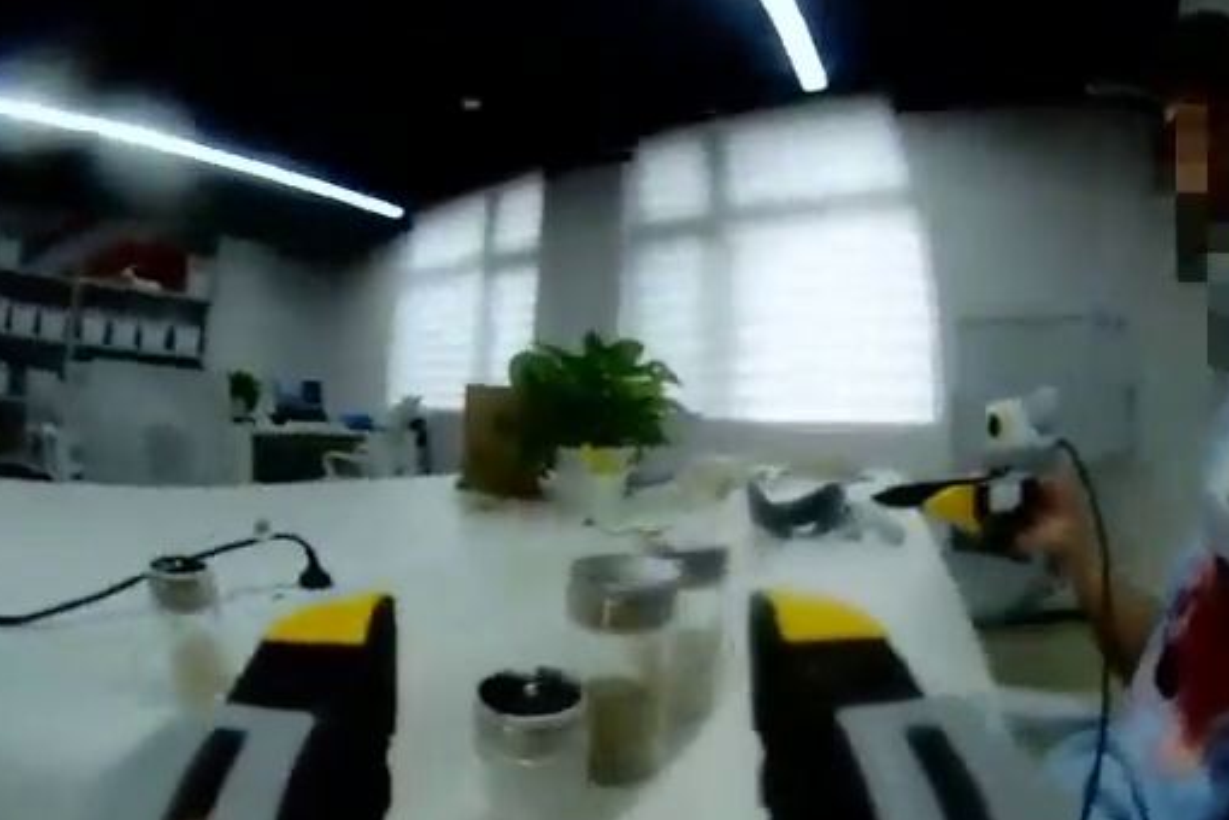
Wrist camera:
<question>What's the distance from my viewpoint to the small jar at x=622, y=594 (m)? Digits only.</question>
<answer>0.211</answer>
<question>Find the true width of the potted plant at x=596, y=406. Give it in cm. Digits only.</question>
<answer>32.5</answer>
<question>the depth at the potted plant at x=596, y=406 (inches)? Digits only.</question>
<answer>39.2</answer>
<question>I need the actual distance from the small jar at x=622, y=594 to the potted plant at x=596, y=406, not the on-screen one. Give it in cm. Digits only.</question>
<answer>78.6</answer>
